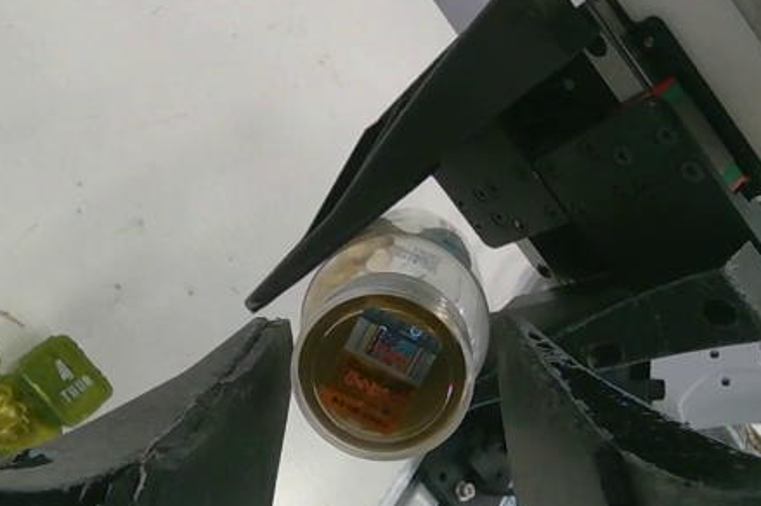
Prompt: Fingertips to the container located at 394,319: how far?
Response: 0.6cm.

